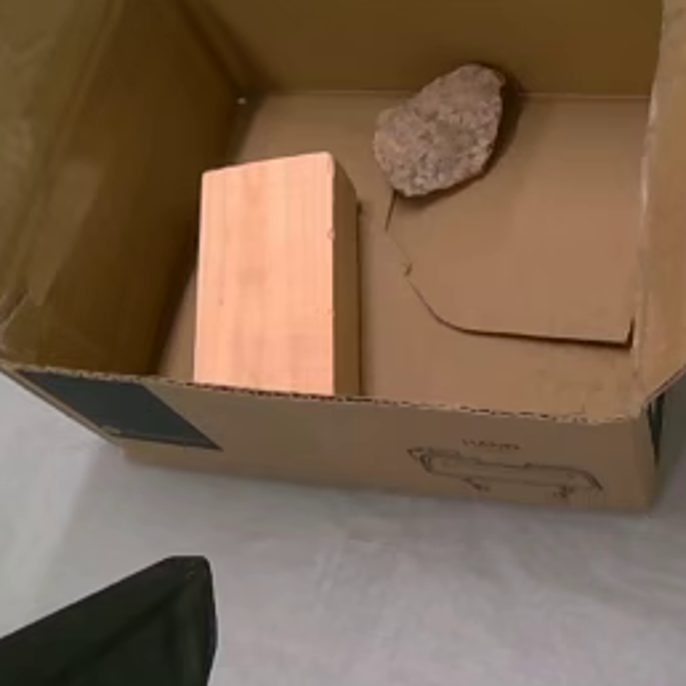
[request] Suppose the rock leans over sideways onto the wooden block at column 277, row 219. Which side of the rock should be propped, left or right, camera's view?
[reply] Left
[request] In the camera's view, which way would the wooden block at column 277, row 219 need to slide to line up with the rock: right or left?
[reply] Right
